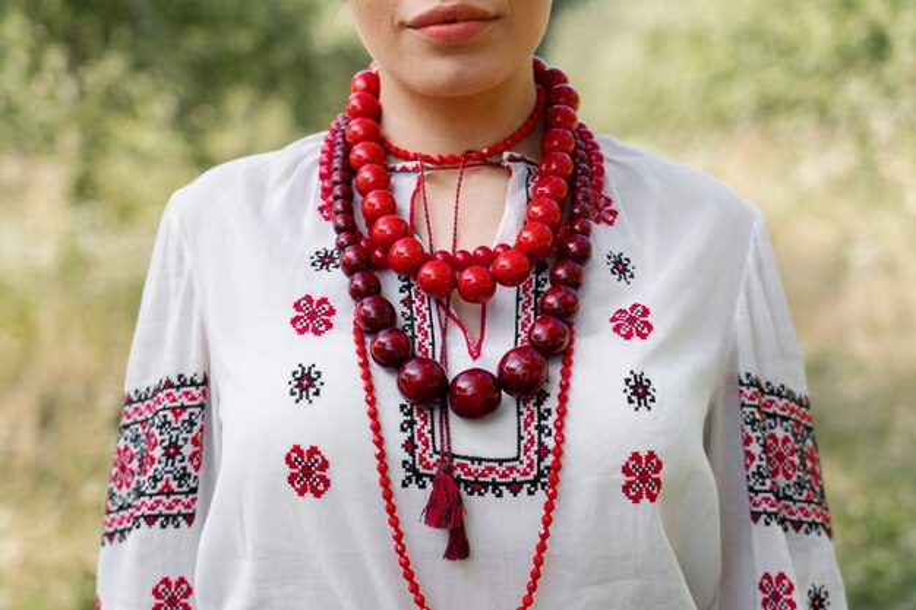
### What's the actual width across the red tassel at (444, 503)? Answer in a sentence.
I'd put it at 0.024 meters.

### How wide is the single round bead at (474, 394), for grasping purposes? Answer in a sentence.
It measures about 0.034 meters.

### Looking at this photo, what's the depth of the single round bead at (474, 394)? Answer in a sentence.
That's 1.138 meters.

